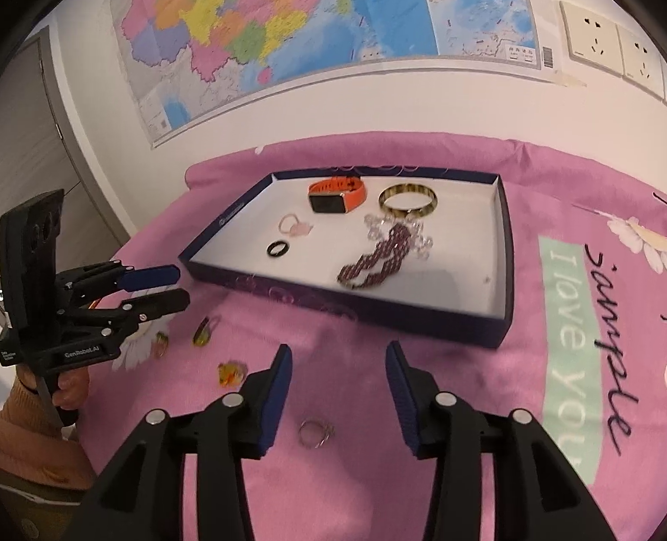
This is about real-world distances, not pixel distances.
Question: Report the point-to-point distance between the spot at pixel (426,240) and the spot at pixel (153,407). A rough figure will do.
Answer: 27 centimeters

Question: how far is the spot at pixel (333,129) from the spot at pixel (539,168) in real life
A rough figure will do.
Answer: 31 centimeters

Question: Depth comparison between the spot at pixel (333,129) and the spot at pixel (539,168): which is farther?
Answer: the spot at pixel (333,129)

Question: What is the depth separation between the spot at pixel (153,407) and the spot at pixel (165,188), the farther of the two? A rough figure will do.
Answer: 58 centimeters

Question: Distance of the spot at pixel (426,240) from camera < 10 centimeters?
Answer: no

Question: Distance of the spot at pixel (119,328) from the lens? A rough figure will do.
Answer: 12 centimeters

